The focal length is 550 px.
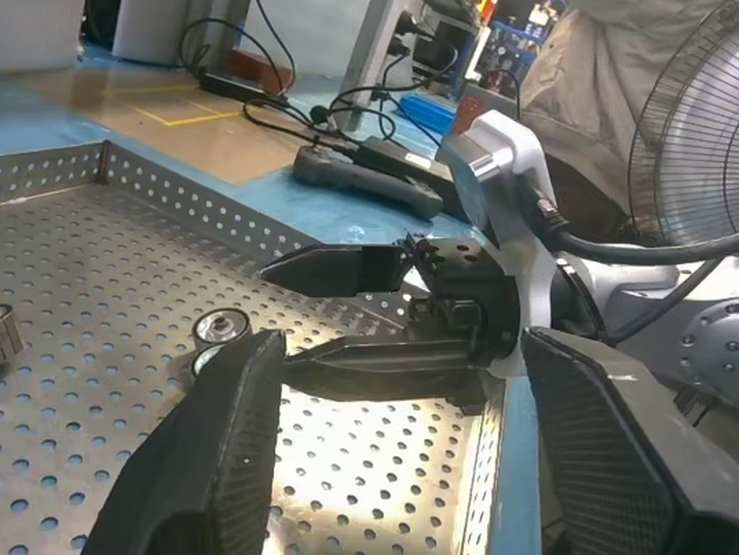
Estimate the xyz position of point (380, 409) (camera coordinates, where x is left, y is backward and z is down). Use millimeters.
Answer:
(-7, -332, 82)

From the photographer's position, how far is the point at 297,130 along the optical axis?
911 mm

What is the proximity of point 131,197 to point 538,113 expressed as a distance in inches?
27.35

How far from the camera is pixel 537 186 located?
194 millimetres

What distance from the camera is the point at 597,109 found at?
916 mm

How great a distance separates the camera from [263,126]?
857 millimetres

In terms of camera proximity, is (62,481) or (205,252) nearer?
(62,481)

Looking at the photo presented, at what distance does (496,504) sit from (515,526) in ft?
0.041

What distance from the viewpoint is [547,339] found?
100 mm

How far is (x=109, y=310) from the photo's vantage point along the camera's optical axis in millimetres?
316

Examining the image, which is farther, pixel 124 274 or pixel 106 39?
pixel 106 39

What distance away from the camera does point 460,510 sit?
0.919 ft

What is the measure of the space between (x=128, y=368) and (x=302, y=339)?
0.393 ft

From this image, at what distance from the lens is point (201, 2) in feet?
3.133

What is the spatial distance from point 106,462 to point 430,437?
0.180 meters

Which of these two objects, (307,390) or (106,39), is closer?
(307,390)

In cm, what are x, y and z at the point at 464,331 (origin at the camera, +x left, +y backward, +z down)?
(-3.8, -21.6, 2.2)

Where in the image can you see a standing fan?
(719, 102)
